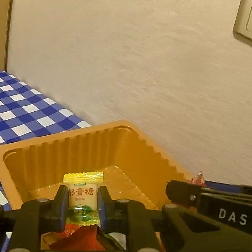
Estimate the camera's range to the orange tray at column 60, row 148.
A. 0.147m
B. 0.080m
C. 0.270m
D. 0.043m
C

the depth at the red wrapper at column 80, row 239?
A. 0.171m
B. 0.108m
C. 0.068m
A

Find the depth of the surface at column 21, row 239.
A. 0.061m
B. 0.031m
A

